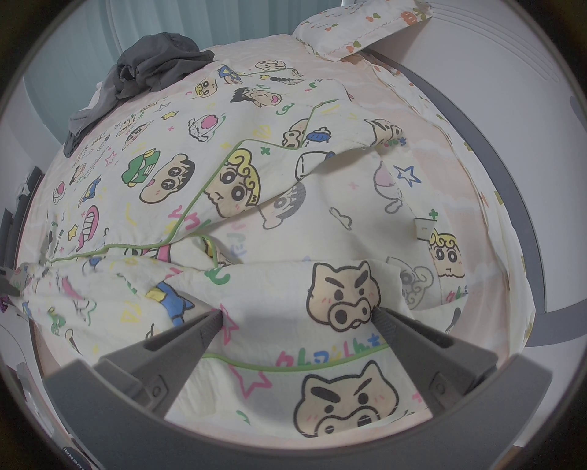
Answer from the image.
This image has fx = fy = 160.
**Question:** depth of pixel <239, 105>
No need to be exact.
**Answer:** Along the camera's viewing axis, pixel <239, 105> is 13 cm out.

**Question:** How far away does pixel <394, 263> sit from the point where this was shot? No need to be exact.
**Answer:** In camera coordinates, pixel <394, 263> has a depth of 9 cm.

**Question:** Quick sanity check: pixel <369, 254> more than 4 cm out from the camera? Yes or no?
**Answer:** Yes.

**Question:** How far back from the lens is pixel <287, 294>? No need to be exact.
**Answer:** Looking through the camera, pixel <287, 294> is about 7 cm away.

